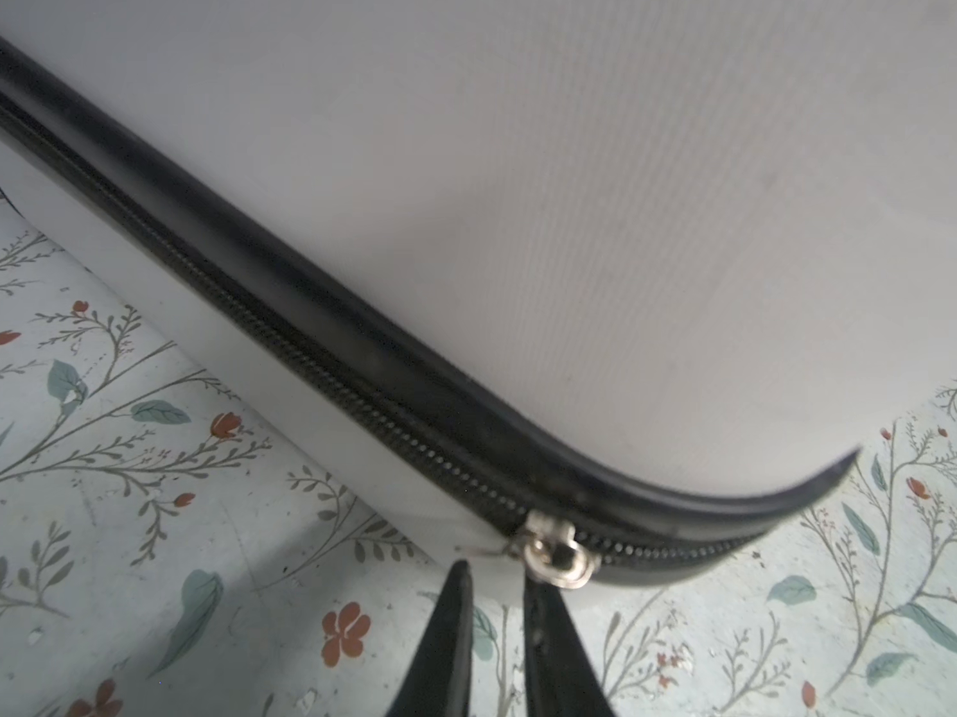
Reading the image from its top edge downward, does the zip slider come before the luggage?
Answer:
no
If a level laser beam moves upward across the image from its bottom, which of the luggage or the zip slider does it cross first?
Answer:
the zip slider
